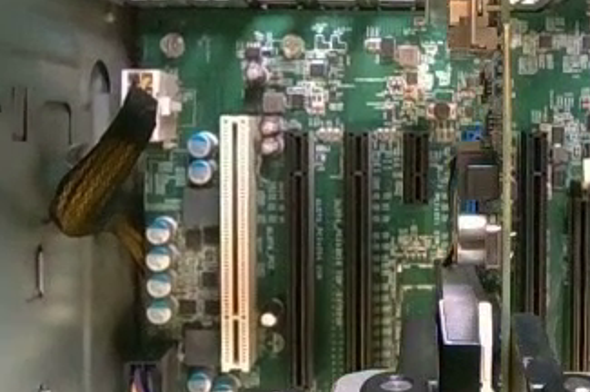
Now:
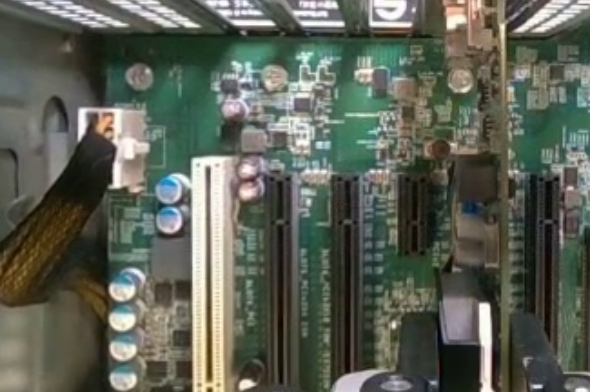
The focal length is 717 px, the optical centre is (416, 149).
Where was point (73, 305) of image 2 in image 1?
[114, 249]
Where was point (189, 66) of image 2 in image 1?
[216, 35]
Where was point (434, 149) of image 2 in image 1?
[435, 111]
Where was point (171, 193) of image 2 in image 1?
[201, 148]
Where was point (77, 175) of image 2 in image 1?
[126, 123]
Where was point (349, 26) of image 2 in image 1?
out of view
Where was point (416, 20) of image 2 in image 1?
out of view
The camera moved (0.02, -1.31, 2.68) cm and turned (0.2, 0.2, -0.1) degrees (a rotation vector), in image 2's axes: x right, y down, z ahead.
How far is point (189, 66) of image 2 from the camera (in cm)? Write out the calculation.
In image 1: (216, 35)
Lens distortion: small
Corrected for the turn = (216, 35) rotated by (-0.2, -0.2, 0.1) degrees = (214, 37)
Disparity in y = 37 - 66 = -29 px
Pixels from centre = 37 - 149 = -112 px
Depth = (focal length × move down - pixels from centre × move ahead) / disparity = (717 × (-1.31) - (-112) × 2.68) / (-29) = (-939.27 - (-300.16)) / (-29) = -639.11 / (-29) = 22.0 cm
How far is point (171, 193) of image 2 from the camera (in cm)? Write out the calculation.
In image 1: (201, 148)
Lens distortion: small
Corrected for the turn = (201, 148) rotated by (-0.2, -0.2, 0.1) degrees = (198, 150)
Disparity in y = 150 - 193 = -43 px
Pixels from centre = 150 - 149 = 1 px
Depth = (focal length × move down - pixels from centre × move ahead) / disparity = (717 × (-1.31) - 1 × 2.68) / (-43) = (-939.27 - 2.68) / (-43) = -941.95 / (-43) = 21.9 cm
